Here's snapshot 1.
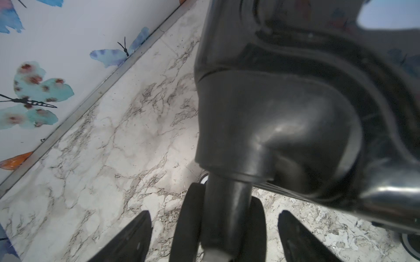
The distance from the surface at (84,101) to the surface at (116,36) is 15.3cm.
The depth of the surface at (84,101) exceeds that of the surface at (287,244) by 25.2cm.
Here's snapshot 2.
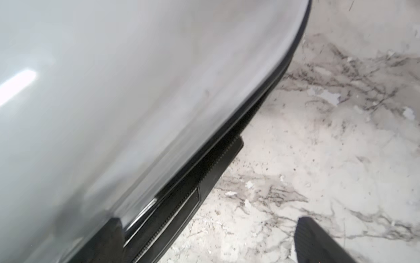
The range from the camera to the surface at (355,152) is 23.4cm.
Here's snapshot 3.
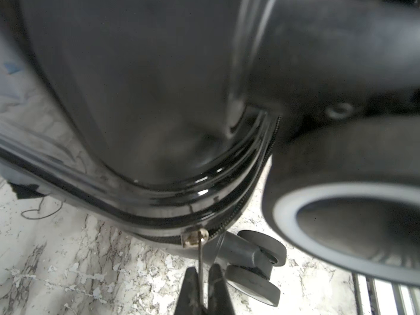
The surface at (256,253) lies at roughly 17.9cm from the camera.
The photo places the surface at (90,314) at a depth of 20.3cm.
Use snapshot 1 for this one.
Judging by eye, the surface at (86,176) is 30.6cm from the camera.
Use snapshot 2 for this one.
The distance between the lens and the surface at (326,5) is 23.3cm.
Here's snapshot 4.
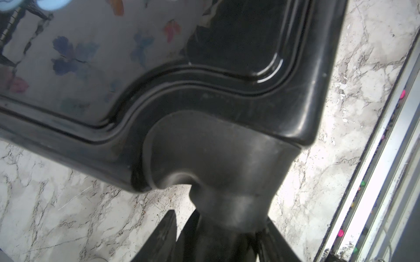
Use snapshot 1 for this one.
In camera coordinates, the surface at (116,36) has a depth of 30.5cm.
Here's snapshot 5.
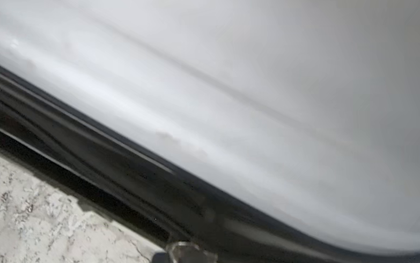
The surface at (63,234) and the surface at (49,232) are 1.2cm apart.
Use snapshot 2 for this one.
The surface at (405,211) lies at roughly 23.0cm from the camera.
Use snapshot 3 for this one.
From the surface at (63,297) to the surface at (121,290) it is 6.3cm.
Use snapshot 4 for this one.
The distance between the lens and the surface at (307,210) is 26.0cm.
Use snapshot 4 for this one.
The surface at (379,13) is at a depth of 27.5cm.
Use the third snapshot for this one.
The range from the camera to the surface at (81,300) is 20.7cm.
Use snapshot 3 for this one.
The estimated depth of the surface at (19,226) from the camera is 23.4cm.
